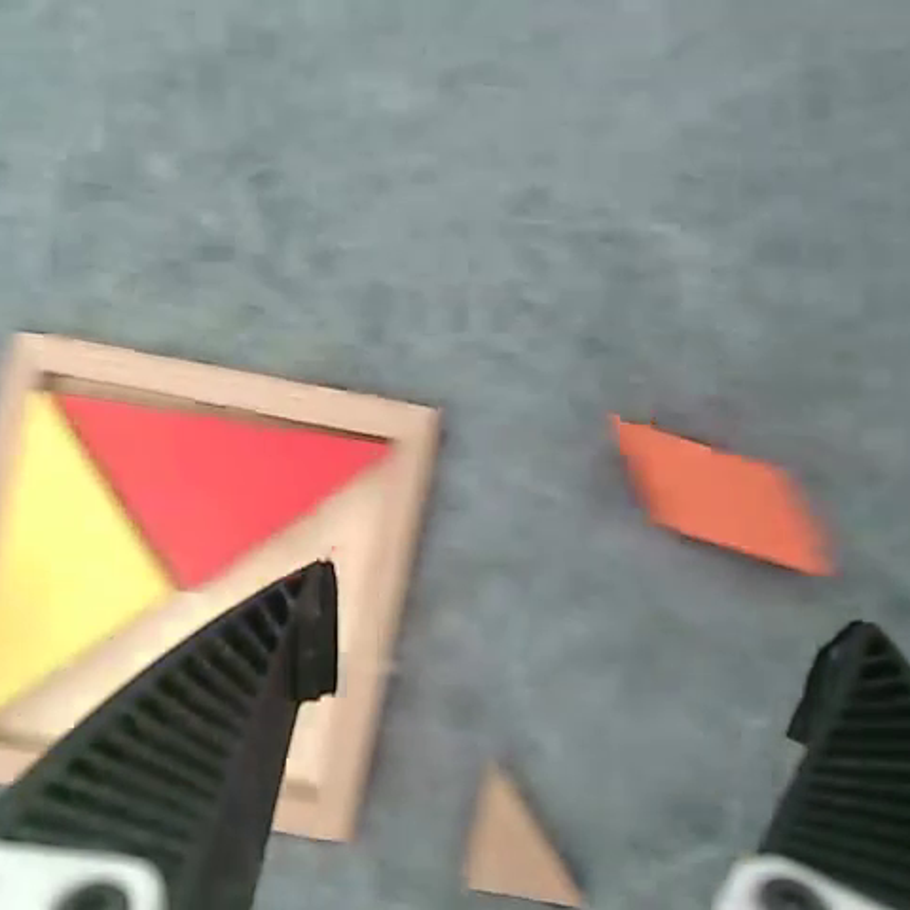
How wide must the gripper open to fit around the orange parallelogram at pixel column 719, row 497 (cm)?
The orange parallelogram at pixel column 719, row 497 measures 2.9cm across.
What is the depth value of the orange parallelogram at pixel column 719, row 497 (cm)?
The camera is separated from the orange parallelogram at pixel column 719, row 497 by 24.7cm.
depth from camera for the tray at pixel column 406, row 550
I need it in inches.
From the viewpoint of this photo, the tray at pixel column 406, row 550 is 9.7in away.
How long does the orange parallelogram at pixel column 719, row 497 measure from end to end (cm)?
Measured end to end, the orange parallelogram at pixel column 719, row 497 is approximately 6.2cm.
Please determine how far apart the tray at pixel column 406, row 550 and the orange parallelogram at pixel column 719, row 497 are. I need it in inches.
Measured in 3D, the distance from the tray at pixel column 406, row 550 to the orange parallelogram at pixel column 719, row 497 is 3.6in.
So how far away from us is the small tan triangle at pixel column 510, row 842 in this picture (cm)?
The small tan triangle at pixel column 510, row 842 is at a depth of 24.3cm.
